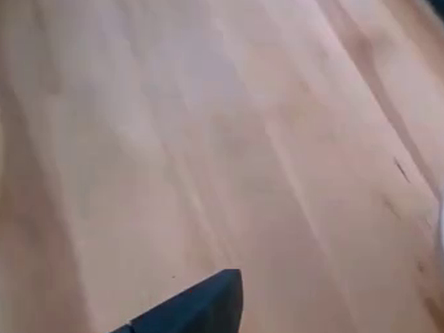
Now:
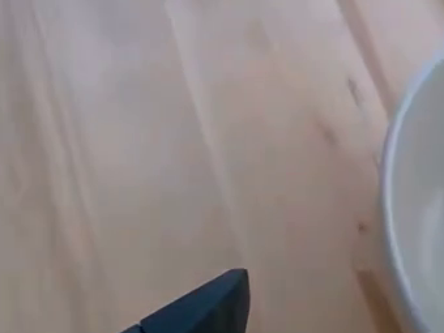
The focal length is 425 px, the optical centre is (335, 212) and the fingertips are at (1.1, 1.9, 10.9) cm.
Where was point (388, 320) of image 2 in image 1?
out of view
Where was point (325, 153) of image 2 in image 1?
[386, 215]
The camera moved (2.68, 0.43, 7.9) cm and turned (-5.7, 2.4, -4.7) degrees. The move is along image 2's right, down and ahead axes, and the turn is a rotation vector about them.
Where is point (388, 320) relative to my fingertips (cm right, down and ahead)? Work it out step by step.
Match in image 1: out of view, so can't triangulate
Depth by eye ≈ 17.2 cm
Right of the camera = (x − centre x) × depth / focal length = (388 − 335) × 17.2 / 425 = 2.1 cm
Down from the camera = (y − centre y) × depth / focal length = (320 − 212) × 17.2 / 425 = 4.4 cm
Offset = (right, down, depth) − fingertips = (2.1, 4.4, 17.2) − (1.1, 1.9, 10.9) = (1.0, 2.5, 6.3) cm
Would closing now pinch that exact spot? no
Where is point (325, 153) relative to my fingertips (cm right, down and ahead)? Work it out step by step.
Match in image 1: (386, 215)
Lens distortion: small
Corrected for the turn = (386, 215) rotated by (5.7, -2.4, 4.7) degrees = (370, 176)
Parallax in x = 370 − 325 = 45 px
Pixels from centre = 370 − 335 = 35 px
Depth = (focal length × move right − pixels from centre × move ahead) / parallax = (425 × 2.68 − 35 × 7.9) / 45 = (1139 − 276.5) / 45 = 862.5 / 45 = 19.2 cm
Right of the camera = (x − centre x) × depth / focal length = (325 − 335) × 19.2 / 425 = -0.5 cm
Down from the camera = (y − centre y) × depth / focal length = (153 − 212) × 19.2 / 425 = -2.7 cm
Offset = (right, down, depth) − fingertips = (-0.5, -2.7, 19.2) − (1.1, 1.9, 10.9) = (-1.6, -4.6, 8.3) cm
Would closing now pinch that exact spot? no
